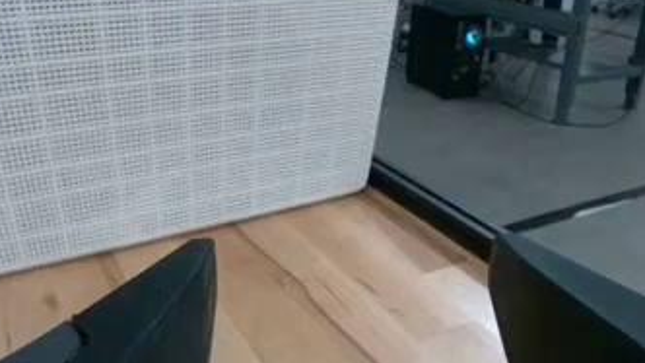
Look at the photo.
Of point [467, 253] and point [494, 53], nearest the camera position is point [467, 253].
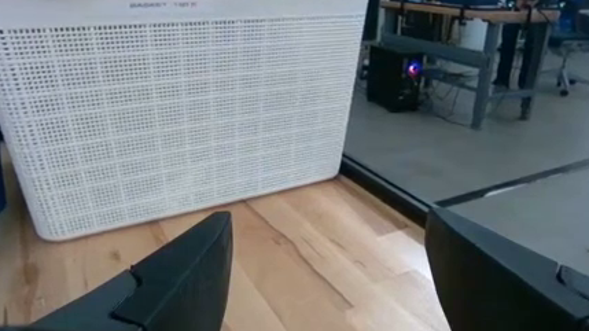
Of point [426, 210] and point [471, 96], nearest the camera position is point [426, 210].
